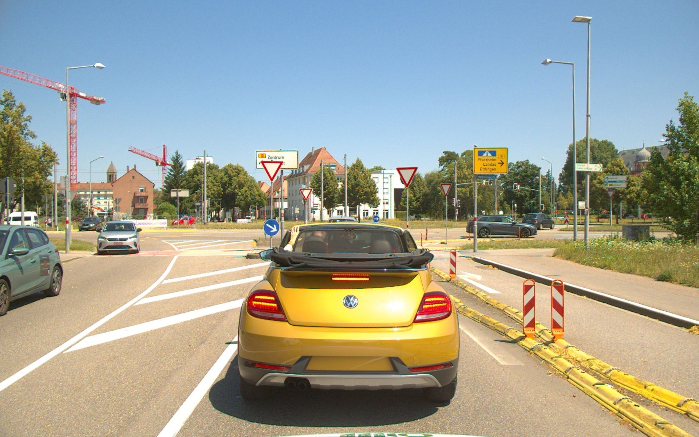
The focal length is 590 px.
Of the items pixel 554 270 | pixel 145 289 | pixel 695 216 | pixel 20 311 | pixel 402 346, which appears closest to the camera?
pixel 402 346

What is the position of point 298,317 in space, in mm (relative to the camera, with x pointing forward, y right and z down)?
(4294, -413, 711)

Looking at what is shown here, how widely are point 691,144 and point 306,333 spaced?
24.4 m

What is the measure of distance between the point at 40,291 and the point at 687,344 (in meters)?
11.2

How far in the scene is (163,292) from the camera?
12.2 meters

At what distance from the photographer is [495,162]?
25.8 m

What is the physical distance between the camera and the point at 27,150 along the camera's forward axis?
34.7 m

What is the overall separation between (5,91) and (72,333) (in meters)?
33.9

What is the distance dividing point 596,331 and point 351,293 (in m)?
5.01

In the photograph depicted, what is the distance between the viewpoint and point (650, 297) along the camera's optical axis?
1062 cm

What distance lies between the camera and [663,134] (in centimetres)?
2376

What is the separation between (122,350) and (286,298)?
134 inches

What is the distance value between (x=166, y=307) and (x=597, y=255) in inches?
496

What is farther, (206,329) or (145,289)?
(145,289)

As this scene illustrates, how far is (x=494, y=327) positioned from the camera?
8.21 m

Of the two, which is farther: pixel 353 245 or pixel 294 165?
pixel 294 165

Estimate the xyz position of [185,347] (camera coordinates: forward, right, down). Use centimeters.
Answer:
(689, -199, 148)

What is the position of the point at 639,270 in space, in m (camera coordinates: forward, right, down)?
(14.46, 7.00, 1.30)

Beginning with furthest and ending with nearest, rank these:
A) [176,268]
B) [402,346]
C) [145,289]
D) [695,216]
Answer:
[695,216] → [176,268] → [145,289] → [402,346]

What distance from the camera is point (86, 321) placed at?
891 centimetres

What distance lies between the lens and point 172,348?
687 centimetres

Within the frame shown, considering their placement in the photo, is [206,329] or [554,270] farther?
[554,270]

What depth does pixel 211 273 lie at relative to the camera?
16156mm
